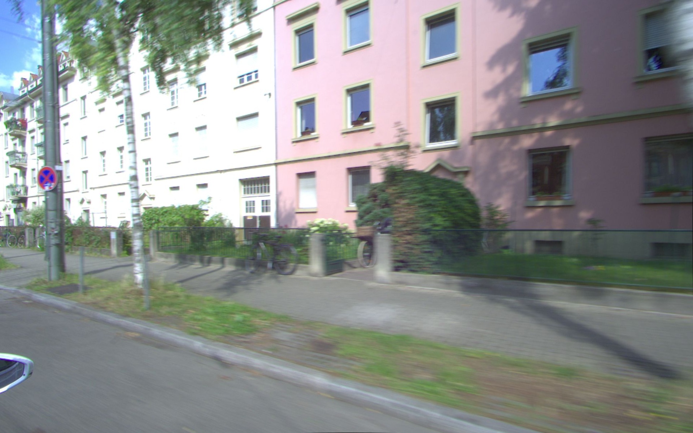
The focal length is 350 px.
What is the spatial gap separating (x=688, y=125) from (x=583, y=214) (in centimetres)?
316

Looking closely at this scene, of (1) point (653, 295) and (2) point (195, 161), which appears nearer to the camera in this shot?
(1) point (653, 295)

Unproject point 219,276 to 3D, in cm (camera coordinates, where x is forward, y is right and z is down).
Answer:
(902, -323, 131)

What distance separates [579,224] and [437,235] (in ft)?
20.2

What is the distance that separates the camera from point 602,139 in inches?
399

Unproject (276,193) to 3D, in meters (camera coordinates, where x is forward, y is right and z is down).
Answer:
(17.44, -3.48, -1.41)

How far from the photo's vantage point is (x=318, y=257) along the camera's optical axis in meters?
8.30

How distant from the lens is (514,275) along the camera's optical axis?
6382 millimetres

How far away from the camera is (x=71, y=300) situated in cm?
699

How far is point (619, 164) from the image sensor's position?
32.6ft

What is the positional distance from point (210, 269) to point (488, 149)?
9.54m

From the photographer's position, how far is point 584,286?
5.54m

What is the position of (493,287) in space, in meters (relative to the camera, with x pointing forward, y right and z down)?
(6.20, 2.57, 1.08)

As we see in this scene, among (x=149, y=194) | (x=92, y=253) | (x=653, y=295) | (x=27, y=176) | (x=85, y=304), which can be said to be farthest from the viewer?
(x=27, y=176)

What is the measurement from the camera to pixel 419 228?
707cm

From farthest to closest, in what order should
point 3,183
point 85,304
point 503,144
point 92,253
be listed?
point 3,183, point 92,253, point 503,144, point 85,304

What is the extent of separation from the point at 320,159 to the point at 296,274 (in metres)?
8.05

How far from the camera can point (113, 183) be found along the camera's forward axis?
26812 millimetres

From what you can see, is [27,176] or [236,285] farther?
[27,176]

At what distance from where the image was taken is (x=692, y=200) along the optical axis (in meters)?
9.09

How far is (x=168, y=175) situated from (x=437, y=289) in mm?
20860

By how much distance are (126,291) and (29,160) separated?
42.5 meters

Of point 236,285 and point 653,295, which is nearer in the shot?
point 653,295
